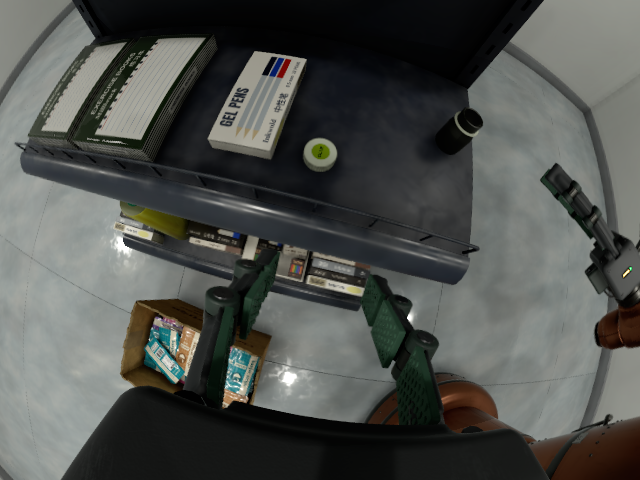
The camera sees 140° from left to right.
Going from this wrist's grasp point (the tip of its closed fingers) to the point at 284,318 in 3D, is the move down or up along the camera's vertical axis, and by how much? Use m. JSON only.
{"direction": "down", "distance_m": 0.219}

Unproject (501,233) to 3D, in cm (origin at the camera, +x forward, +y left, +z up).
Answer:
(95.6, -79.0, 2.8)

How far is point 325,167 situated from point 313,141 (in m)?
0.03

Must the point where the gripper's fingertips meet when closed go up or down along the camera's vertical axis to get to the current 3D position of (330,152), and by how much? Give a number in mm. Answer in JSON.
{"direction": "up", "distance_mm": 129}

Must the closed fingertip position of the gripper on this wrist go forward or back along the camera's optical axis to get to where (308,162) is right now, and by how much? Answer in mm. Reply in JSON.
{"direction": "forward", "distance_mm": 110}

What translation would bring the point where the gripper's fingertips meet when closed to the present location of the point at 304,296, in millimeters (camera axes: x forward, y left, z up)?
(562, 45, -127)

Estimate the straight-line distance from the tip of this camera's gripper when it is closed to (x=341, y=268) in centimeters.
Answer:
51.1

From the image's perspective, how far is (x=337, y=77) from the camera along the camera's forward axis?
31.9cm

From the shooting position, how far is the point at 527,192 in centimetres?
102.0

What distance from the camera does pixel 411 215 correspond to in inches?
11.51

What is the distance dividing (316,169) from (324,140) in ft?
0.12

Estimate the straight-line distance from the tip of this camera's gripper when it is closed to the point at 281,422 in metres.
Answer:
0.12

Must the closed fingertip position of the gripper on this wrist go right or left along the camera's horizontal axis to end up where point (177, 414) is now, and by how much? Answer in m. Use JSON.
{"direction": "left", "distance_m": 0.025}

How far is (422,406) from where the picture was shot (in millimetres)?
74

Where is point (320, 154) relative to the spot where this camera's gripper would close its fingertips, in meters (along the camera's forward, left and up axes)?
(0.111, 0.001, 0.126)

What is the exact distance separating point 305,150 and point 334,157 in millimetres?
33

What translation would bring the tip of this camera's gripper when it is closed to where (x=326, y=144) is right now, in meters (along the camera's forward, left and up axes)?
(0.114, -0.006, 0.139)

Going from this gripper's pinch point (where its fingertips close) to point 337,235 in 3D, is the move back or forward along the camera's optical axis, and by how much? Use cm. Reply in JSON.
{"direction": "forward", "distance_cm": 11.3}

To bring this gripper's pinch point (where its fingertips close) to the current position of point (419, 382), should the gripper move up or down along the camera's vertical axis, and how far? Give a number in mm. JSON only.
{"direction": "down", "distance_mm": 22}

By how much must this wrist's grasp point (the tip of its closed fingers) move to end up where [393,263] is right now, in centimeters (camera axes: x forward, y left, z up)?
(12.7, -8.4, 0.5)
